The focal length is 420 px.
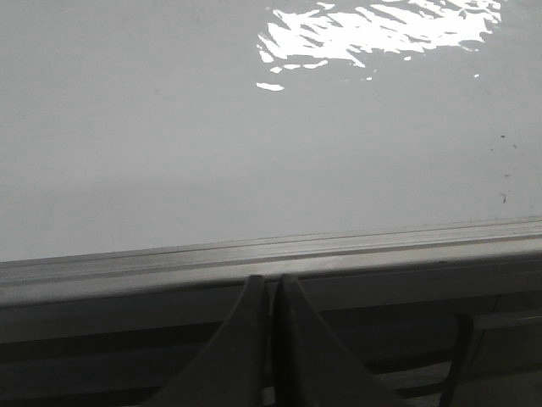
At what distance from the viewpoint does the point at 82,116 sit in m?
0.20

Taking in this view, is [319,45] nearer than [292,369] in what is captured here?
No

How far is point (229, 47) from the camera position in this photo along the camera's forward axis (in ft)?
0.67

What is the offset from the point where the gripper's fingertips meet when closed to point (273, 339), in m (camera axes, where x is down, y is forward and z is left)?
(0.005, -0.012, -0.001)

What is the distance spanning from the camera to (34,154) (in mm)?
192

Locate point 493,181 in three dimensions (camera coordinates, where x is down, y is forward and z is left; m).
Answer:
(-0.003, 0.204, -0.107)

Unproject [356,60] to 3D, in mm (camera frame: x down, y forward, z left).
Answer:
(-62, 208, -42)

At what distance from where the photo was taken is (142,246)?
0.621 feet

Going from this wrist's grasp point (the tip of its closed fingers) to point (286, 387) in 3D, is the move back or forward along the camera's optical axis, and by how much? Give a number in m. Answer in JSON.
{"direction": "back", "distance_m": 0.038}

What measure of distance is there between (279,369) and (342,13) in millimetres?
175

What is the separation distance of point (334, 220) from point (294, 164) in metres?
0.03

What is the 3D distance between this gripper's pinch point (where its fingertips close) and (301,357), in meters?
0.04

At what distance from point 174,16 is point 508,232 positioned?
0.19m

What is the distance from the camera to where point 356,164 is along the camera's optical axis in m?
0.20

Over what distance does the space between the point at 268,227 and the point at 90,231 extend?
0.08 meters

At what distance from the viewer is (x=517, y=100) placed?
210 mm

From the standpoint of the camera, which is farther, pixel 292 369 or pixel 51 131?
pixel 51 131

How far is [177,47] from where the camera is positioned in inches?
7.98

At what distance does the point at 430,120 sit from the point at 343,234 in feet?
0.23

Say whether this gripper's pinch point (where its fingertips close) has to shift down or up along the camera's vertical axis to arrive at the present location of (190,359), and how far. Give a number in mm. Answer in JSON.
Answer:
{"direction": "down", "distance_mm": 49}

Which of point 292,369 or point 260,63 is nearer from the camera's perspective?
point 292,369

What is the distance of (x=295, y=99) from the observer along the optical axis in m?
0.20

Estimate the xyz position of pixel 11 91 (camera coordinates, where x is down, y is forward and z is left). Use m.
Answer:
(-0.044, 0.195, 0.120)

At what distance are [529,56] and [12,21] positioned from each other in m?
0.25

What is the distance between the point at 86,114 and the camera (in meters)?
0.20
